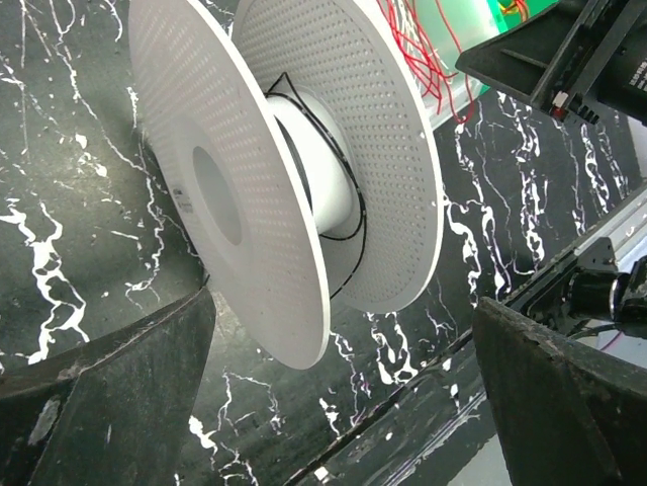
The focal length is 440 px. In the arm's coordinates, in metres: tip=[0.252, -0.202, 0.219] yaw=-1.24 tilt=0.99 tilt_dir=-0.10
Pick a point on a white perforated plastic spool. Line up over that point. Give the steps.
White perforated plastic spool: at (320, 39)
Where the gripper would land: (302, 291)
Error right in the image ≈ 0.021 m
Error up in the image ≈ 0.112 m
Image right, in the arm's axes = (cos(yaw), sin(yaw)) = (cos(-1.24), sin(-1.24)) = (0.325, -0.946)
Image up, in the arm's axes = (-sin(yaw), cos(yaw)) = (0.946, 0.325)
Move = error right * image right + error up * image up = 0.021 * (0.325, -0.946) + 0.112 * (0.946, 0.325) = (0.113, 0.017) m
Goal = tip + move = (0.252, -0.202) + (0.113, 0.017) = (0.365, -0.185) m
Length of the move = sqrt(0.113^2 + 0.017^2) = 0.114 m
Lined up already (within 0.02 m)? 0.114 >= 0.02, so no
